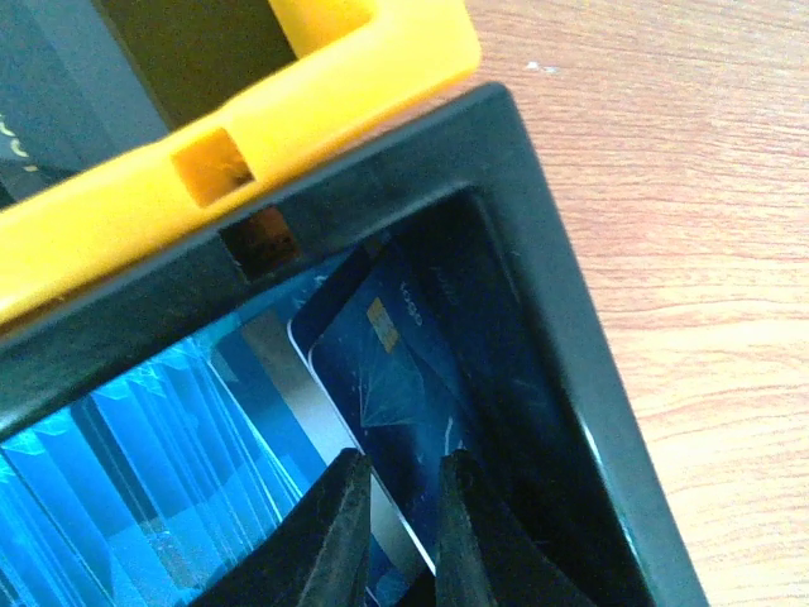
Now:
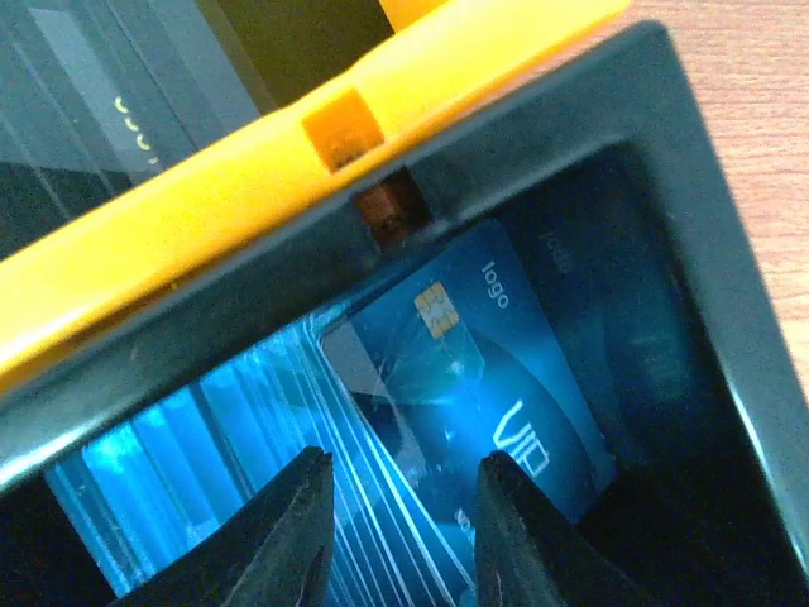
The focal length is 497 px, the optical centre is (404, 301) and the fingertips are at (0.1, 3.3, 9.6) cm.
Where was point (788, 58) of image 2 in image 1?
[650, 99]
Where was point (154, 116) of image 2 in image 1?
[31, 122]
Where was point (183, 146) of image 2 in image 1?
[66, 155]
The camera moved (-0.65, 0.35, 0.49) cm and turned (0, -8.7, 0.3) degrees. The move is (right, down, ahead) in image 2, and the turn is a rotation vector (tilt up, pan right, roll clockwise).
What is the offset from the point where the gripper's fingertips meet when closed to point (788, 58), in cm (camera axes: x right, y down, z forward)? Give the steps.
Same point in image 1: (650, 99)
Lens distortion: small
Without the rotation = (650, 99) rotated by (0, 8.7, -0.3) degrees = (751, 78)
Disparity in x = 751 - 788 = -37 px
Pixels from centre = 751 - 404 = 347 px
Depth = (focal length * move right - pixels from centre * move ahead) / disparity = (497 * (-0.65) - 347 * 0.49) / (-37) = (-323.05 - 170.03) / (-37) = -493.08 / (-37) = 13.3 cm
Right of the camera: about 10.4 cm
Down from the camera: about -6.6 cm
Offset = (right, down, depth) - fingertips = (10.4, -6.6, 13.3) - (0.1, 3.3, 9.6) = (10.3, -9.9, 3.7) cm
Between the fingers? no
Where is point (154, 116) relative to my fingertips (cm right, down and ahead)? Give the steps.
Same point in image 1: (31, 122)
Lens distortion: small
Without the rotation = (31, 122) rotated by (0, 8.7, -0.3) degrees = (137, 140)
Disparity in y = 140 - 116 = 24 px
Pixels from centre = 140 - 301 = -161 px
Depth = (focal length * move down - pixels from centre * move ahead) / disparity = (497 * 0.35 - (-161) * 0.49) / 24 = (173.95 - (-78.89)) / 24 = 252.84 / 24 = 10.5 cm
Right of the camera = (x - centre x) * depth / focal length = (154 - 404) * 10.5 / 497 = -5.3 cm
Down from the camera = (y - centre y) * depth / focal length = (116 - 301) * 10.5 / 497 = -3.9 cm
Offset = (right, down, depth) - fingertips = (-5.3, -3.9, 10.5) - (0.1, 3.3, 9.6) = (-5.4, -7.2, 0.9) cm
Between the fingers? no
